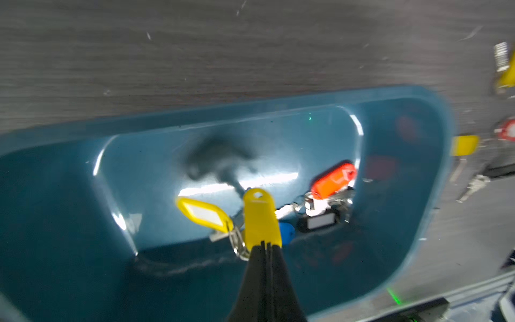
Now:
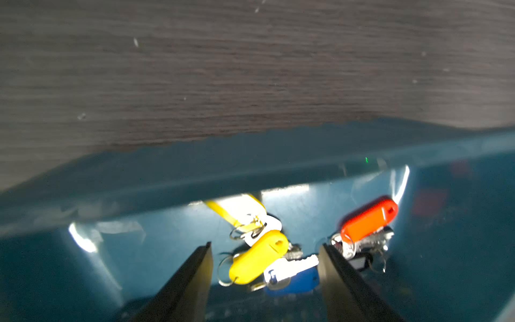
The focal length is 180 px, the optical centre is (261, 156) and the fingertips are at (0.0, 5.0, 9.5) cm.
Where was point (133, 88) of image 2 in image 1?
[146, 71]
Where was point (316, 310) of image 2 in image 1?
[295, 259]
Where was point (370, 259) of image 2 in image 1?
[337, 214]
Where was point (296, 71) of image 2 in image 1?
[269, 58]
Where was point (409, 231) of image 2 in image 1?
[366, 188]
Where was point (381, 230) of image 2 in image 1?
[345, 190]
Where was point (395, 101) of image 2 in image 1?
[346, 82]
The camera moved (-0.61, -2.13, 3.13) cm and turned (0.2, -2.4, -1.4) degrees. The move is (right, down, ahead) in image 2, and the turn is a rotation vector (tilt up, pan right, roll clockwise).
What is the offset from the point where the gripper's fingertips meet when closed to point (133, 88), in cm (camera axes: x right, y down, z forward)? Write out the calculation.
Same point in image 1: (146, 71)
Lens distortion: small
With the camera's turn undone = (146, 71) rotated by (-0.2, 2.4, 1.4) degrees = (159, 71)
Parallax in x = 159 - 133 = 26 px
Pixels from centre = 159 - 261 = -102 px
Depth = (focal length · move right - pixels from centre · move ahead) / parallax = (180 · (-0.61) - (-102) · 3.13) / 26 = (-109.8 - (-319.26)) / 26 = 209.46 / 26 = 8.1 cm
Right of the camera ≈ -5.7 cm
Down from the camera ≈ -2.8 cm
From the fingertips = (right, down, depth) - fingertips = (-5.7, -2.8, 8.1) - (0.0, 5.0, 9.5) = (-5.7, -7.8, -1.4) cm
Between the fingers? no
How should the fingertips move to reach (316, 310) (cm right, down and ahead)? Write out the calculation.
Same point in image 1: (295, 259)
Lens distortion: small
With the camera's turn undone = (295, 259) rotated by (-0.2, 2.4, 1.4) degrees = (300, 262)
Parallax in y = 262 - 310 = -48 px
Pixels from centre = 262 - 156 = 106 px
Depth = (focal length · move down - pixels from centre · move ahead) / parallax = (180 · (-2.13) - 106 · 3.13) / (-48) = (-383.4 - 331.78) / (-48) = -715.18 / (-48) = 14.9 cm
Right of the camera ≈ 4.6 cm
Down from the camera ≈ 12.0 cm
From the fingertips = (right, down, depth) - fingertips = (4.6, 12.0, 14.9) - (0.0, 5.0, 9.5) = (4.6, 7.0, 5.4) cm
Between the fingers? no
